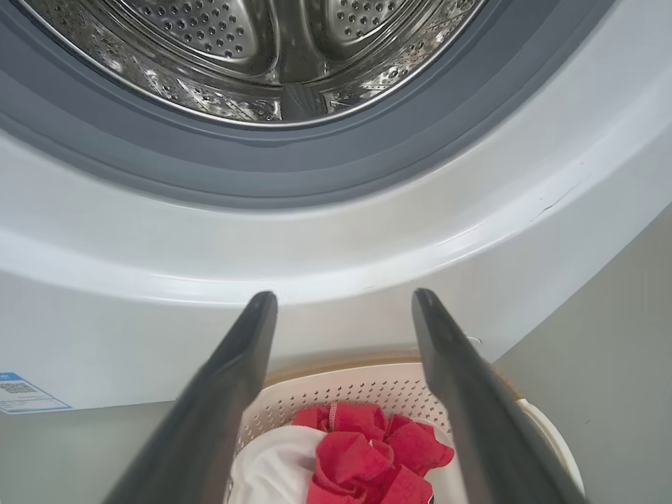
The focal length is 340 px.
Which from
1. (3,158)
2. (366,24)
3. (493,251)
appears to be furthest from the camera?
(366,24)

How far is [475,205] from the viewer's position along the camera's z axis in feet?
0.825

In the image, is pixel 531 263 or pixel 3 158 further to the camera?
pixel 531 263

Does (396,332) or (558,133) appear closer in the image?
(558,133)

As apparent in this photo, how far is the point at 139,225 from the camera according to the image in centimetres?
24.7

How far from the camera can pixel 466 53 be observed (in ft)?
0.703

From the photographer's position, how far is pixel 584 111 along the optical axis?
19.8 cm

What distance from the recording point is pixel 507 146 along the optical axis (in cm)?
21.7

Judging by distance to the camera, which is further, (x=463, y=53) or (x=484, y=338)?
(x=484, y=338)

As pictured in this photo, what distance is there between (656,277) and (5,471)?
681 mm

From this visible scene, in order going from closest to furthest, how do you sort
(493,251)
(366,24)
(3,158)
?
(3,158)
(493,251)
(366,24)

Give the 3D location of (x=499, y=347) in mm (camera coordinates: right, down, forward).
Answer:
(193, 113, 396)

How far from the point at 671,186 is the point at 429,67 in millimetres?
181

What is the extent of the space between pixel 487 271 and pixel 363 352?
0.155 metres

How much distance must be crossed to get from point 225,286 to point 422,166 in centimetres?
17.6

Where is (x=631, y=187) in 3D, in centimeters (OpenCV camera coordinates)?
(20.1, -4.4, 22.5)

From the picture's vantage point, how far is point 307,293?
301 millimetres

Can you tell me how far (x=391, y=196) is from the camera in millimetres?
247

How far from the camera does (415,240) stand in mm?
279

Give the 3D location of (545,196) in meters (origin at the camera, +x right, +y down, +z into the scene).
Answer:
(0.149, -0.040, 0.241)

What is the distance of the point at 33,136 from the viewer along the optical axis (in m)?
0.187

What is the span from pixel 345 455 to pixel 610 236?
0.288m

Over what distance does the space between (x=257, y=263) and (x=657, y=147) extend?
287mm
